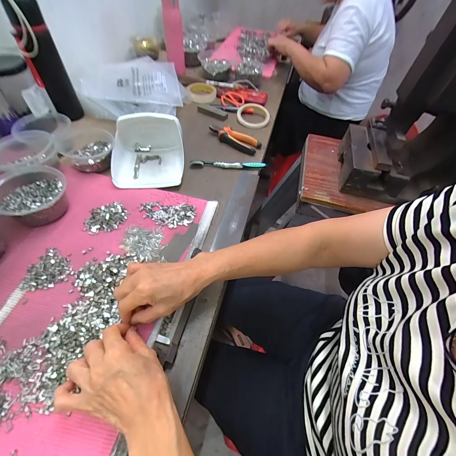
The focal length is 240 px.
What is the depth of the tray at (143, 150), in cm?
52.6
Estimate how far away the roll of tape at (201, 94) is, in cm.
79.1
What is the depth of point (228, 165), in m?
0.574
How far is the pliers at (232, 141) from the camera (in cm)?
64.1
